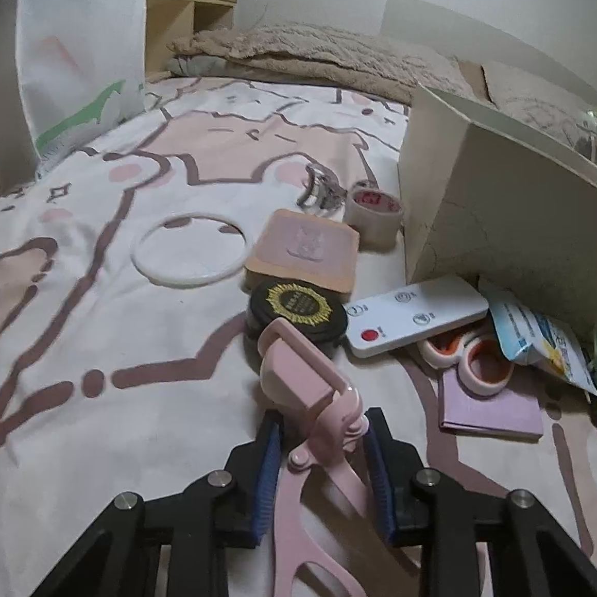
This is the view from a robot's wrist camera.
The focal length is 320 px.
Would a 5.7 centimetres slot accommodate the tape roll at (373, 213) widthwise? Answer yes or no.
yes

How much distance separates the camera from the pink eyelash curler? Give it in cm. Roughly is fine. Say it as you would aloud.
ten centimetres

